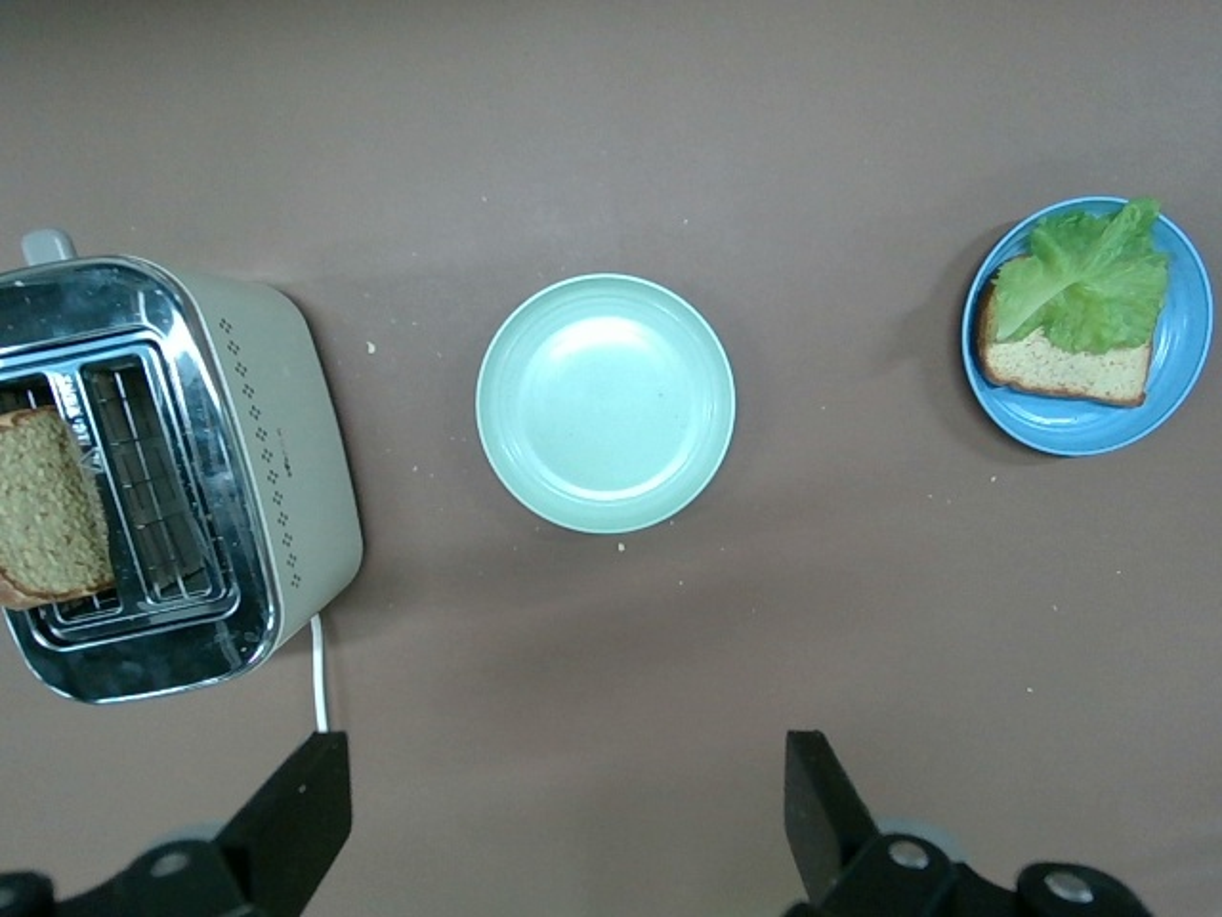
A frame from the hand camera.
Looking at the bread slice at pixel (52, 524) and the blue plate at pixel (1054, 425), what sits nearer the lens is the bread slice.
